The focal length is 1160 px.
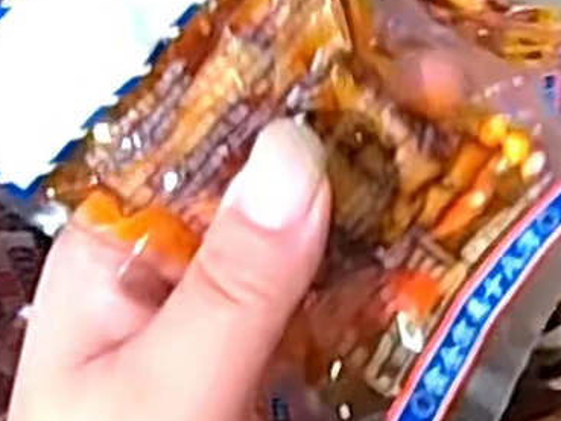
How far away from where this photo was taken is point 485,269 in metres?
0.24

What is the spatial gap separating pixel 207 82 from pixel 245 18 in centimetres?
1.3

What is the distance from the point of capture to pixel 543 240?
246 millimetres

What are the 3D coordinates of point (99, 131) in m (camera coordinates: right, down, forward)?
(-0.032, -0.014, 0.202)

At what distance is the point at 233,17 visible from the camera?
200 mm

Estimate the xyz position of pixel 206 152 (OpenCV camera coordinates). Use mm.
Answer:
(-13, -10, 205)

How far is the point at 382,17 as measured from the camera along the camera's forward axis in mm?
524

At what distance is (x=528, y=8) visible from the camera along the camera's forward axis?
527 millimetres

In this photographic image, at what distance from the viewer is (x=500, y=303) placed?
24.5 centimetres

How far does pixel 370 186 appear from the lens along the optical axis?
0.715 feet

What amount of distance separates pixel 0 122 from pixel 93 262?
0.03m

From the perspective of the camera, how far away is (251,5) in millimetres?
200

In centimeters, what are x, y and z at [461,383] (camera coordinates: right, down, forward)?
(3.6, 3.5, 23.9)

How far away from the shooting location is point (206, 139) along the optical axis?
204 mm
